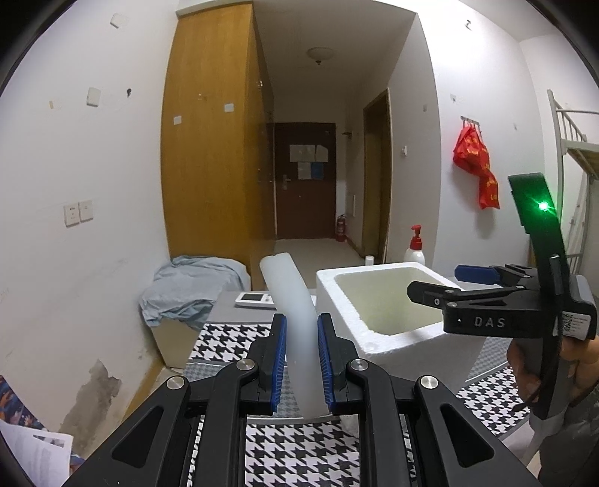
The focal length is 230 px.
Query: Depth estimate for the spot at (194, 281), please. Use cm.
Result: Around 119.3 centimeters.
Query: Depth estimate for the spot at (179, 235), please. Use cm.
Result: Around 141.1 centimeters.
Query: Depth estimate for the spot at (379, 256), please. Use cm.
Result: Around 269.8 centimeters.
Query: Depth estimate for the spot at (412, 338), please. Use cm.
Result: Around 17.0 centimeters.
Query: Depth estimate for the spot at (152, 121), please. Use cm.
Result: Around 102.6 centimeters.
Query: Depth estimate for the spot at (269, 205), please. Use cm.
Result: Around 290.6 centimeters.
